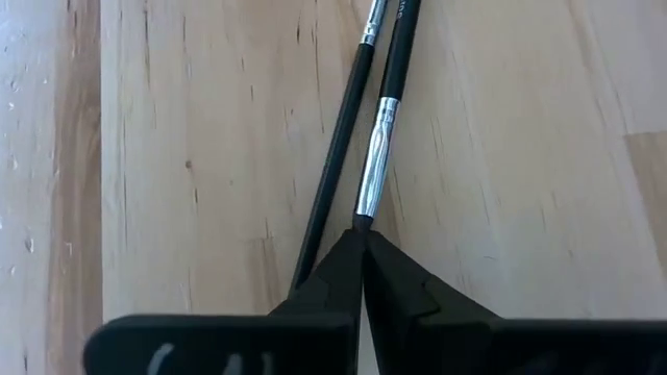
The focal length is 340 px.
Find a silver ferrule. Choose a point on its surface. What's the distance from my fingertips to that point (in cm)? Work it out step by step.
Where the fingertips would meet: at (367, 249), depth ~ 11.0 cm
Silver ferrule: at (369, 197), depth ~ 9.4 cm
Ahead = object depth - fingertip depth = 9.4 - 11.0 = -1.6 cm
Right of the fingertips ~ -0.1 cm
Down from the fingertips ~ -1.7 cm
Distance = sqrt(ahead**2 + right**2 + down**2) = sqrt((-1.6)**2 + (-0.1)**2 + (-1.7)**2) = 2.3 cm
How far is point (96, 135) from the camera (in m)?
0.11
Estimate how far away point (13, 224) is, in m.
0.10
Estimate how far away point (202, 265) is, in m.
0.10
